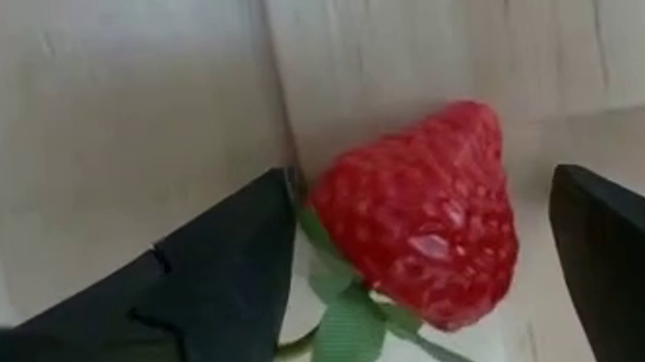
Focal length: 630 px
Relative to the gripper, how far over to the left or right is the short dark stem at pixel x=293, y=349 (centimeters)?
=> 2.6 cm left.
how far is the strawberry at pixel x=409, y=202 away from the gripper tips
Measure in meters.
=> 0.017 m.
